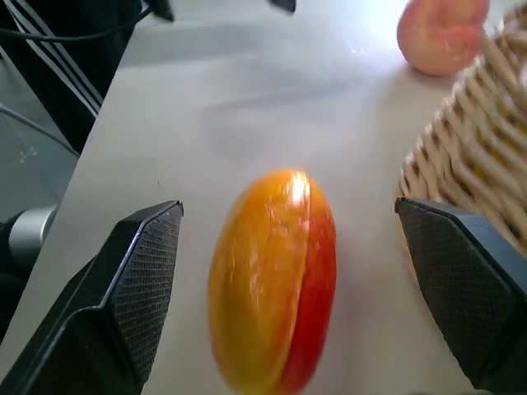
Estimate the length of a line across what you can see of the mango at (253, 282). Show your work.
True size ≈ 5.0 cm
Opposite edges: (209, 282), (334, 282)
Size in the image = 334 − 209 = 125 px
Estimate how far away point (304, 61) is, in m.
0.305
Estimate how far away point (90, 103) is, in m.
0.641
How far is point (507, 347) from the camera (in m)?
0.060
